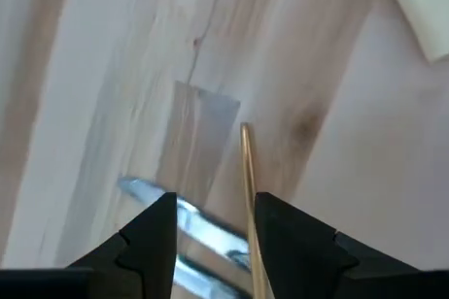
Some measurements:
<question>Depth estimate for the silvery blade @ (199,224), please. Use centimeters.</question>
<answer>About 18.7 cm</answer>
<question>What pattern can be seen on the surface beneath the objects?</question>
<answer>It has a wood-grain pattern with lighter and darker streaks and a few knots.</answer>
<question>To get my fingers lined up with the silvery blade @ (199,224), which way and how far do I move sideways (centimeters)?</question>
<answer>Left 0.3 cm</answer>
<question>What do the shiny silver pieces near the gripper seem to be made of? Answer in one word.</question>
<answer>Metal</answer>
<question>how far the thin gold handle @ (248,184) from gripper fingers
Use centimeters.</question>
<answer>About 7.1 cm</answer>
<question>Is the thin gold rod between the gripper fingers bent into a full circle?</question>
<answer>No, it's nearly straight.</answer>
